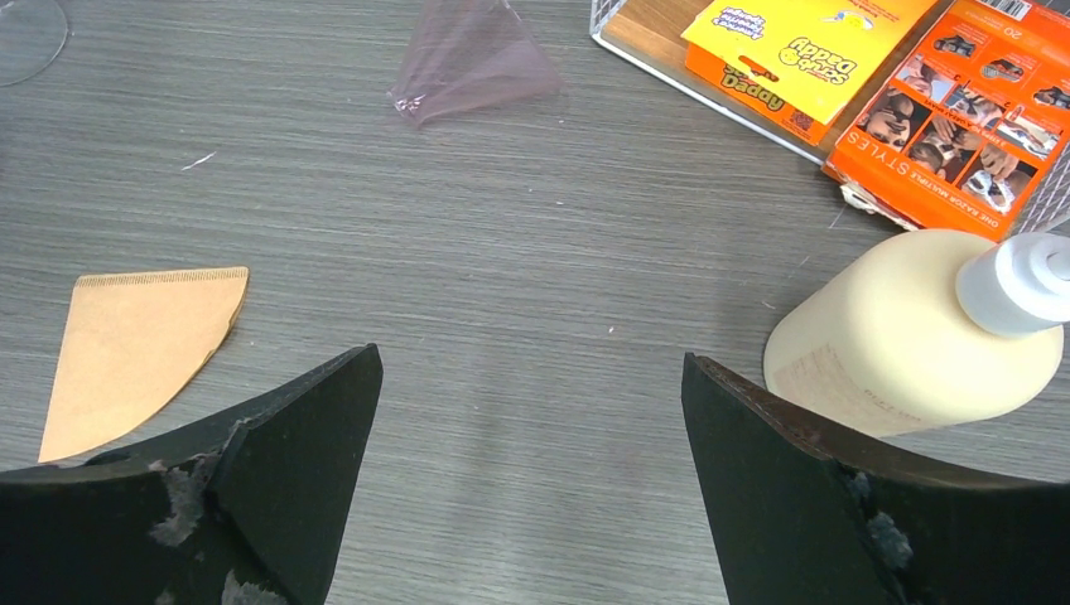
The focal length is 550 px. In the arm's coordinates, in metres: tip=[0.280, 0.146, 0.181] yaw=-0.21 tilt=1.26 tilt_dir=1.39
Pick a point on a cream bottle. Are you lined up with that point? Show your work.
Cream bottle: pixel (909, 340)
Spot straight below the gripper: (556, 444)
Error right in the picture ~ 0.136 m
Error up in the picture ~ 0.022 m
Picture right, in the arm's axes = (cos(yaw), sin(yaw)) = (cos(-0.21), sin(-0.21)) = (0.978, -0.208)
Picture up, in the arm's axes = (-sin(yaw), cos(yaw)) = (0.208, 0.978)
Move = error right * picture right + error up * picture up = 0.136 * (0.978, -0.208) + 0.022 * (0.208, 0.978) = (0.138, -0.007) m
New position = tip + move = (0.280, 0.146) + (0.138, -0.007) = (0.418, 0.139) m
Distance to move = sqrt(0.138**2 + (-0.007)**2) = 0.138 m
Lined up (within 0.02 m)? 0.138 >= 0.02, so no
